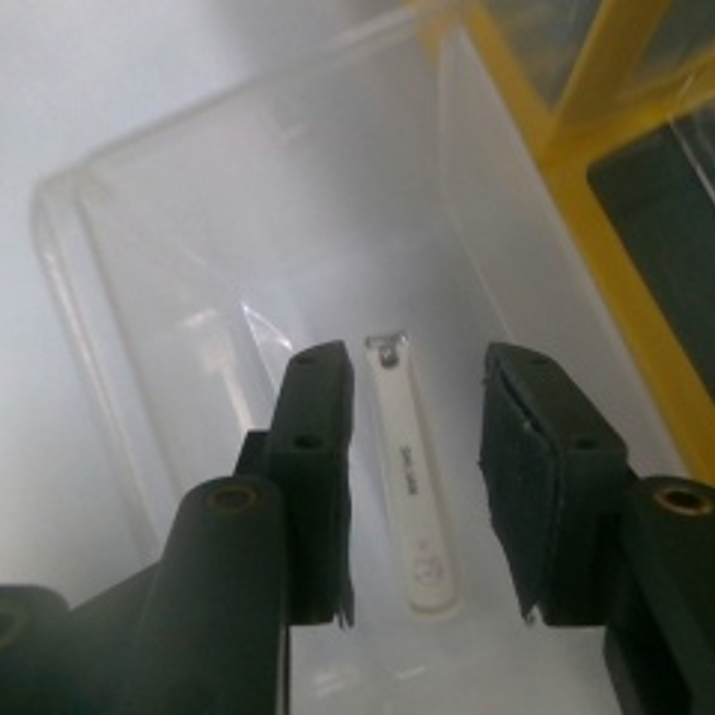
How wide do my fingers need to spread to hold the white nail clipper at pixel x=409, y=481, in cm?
1.2 cm.
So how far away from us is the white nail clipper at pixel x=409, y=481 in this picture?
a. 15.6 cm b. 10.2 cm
a
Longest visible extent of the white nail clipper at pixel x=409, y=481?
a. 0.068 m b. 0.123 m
a
